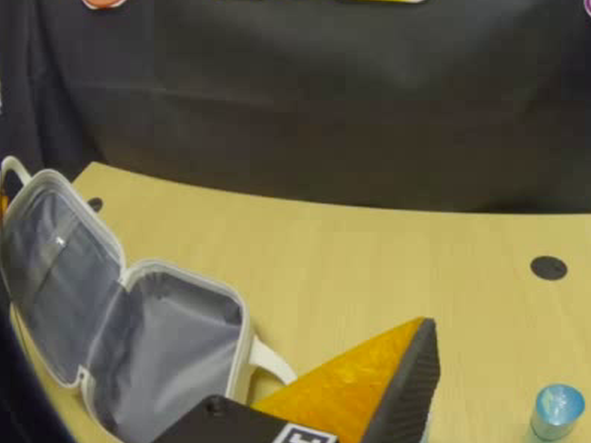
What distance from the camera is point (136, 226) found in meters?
0.777

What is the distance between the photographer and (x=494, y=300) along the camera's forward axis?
60.6cm

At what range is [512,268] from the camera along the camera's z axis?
647 mm

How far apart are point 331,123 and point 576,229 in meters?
0.440

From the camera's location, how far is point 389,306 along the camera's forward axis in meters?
0.619

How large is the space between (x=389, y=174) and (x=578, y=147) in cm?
30.0

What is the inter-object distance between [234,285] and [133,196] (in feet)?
1.029

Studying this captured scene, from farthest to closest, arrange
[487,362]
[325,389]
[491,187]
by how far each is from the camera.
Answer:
[491,187] → [487,362] → [325,389]

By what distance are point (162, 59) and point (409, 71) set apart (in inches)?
15.71

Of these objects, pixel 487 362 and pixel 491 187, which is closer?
pixel 487 362

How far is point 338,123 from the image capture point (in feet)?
2.341

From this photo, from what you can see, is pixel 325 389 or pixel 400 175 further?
pixel 400 175

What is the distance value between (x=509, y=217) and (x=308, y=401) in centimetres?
72.2

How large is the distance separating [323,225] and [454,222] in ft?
0.679

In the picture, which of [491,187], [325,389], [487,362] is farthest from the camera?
[491,187]

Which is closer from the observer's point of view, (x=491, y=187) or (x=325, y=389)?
(x=325, y=389)

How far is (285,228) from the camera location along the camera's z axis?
0.766 meters

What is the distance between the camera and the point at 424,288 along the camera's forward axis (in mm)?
640

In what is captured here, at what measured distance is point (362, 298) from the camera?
63.1cm

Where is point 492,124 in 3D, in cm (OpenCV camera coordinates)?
(28.4, -16.1, 65.7)

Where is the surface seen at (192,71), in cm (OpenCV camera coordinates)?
(-17.9, -24.7, 73.4)

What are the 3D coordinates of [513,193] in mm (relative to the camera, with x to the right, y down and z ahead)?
(345, -49, 722)

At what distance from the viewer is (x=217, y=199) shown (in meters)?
0.832
